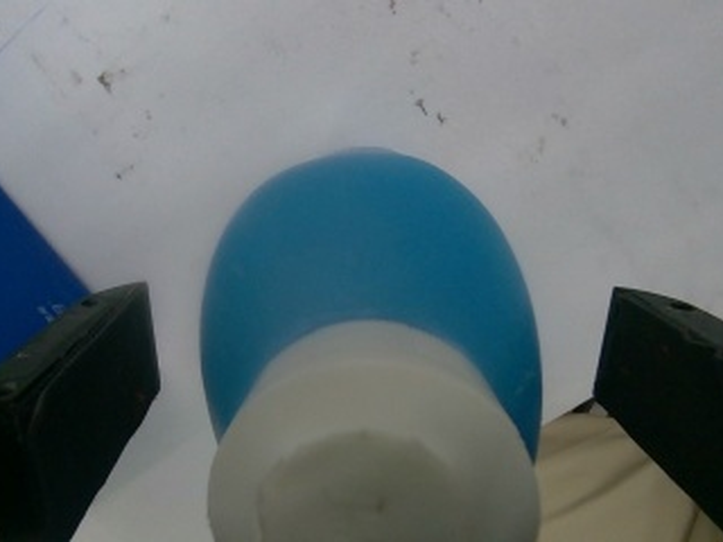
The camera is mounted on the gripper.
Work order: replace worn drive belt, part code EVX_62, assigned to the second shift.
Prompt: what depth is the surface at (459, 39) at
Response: 209 millimeters

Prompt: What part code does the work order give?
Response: EVX_62

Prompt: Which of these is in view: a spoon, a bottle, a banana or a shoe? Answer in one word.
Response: Bottle

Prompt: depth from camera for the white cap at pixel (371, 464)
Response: 60 millimeters

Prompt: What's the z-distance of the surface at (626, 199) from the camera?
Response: 231 millimeters

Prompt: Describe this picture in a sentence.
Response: A blue object with a white top sits between two dark gripper jaws, over a pale surface with dark specks.

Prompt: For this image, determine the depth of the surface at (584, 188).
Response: 229 millimeters

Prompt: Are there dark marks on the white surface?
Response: Yes, there are some small dark specks and smudges on it.

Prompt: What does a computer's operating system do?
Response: It manages the computer's hardware and lets other programs run on it.

